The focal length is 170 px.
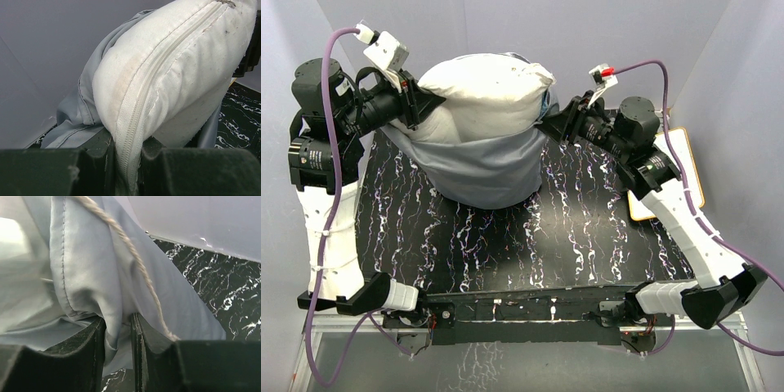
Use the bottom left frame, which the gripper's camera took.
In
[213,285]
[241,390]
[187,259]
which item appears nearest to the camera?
[241,390]

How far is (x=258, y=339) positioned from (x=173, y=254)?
1.426ft

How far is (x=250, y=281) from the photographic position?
0.525 m

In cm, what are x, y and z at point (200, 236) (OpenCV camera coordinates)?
(27.0, -21.9, 66.5)

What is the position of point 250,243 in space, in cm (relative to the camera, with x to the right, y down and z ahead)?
(37.4, -15.7, 53.7)

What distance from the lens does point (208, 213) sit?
1.859 ft

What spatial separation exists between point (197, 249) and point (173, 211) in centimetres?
17.3

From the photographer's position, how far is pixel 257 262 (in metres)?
0.552

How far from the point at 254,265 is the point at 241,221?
0.478 ft

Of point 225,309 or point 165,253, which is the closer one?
point 225,309

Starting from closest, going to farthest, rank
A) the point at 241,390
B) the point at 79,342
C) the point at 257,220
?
the point at 241,390 → the point at 79,342 → the point at 257,220

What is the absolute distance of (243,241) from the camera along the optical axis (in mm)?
548

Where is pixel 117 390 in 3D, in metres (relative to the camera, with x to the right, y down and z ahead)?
(-0.038, 0.288, 0.509)

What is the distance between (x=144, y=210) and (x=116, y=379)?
69.8 cm

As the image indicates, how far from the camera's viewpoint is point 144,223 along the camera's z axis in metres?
0.859

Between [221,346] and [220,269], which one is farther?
[220,269]

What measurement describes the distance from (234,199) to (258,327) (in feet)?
1.161

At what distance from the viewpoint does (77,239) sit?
0.119 meters

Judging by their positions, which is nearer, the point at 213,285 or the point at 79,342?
the point at 79,342

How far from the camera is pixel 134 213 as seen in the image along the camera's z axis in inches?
33.69

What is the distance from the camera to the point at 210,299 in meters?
0.546

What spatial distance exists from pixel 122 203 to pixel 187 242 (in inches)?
13.82

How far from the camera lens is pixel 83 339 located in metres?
0.085
